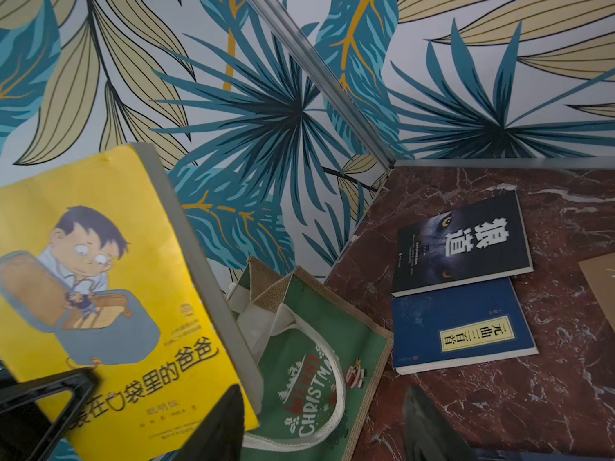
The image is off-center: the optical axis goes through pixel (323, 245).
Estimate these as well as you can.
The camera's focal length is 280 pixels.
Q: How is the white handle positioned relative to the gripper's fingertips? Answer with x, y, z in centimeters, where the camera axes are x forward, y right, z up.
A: [25.1, -4.1, -4.3]
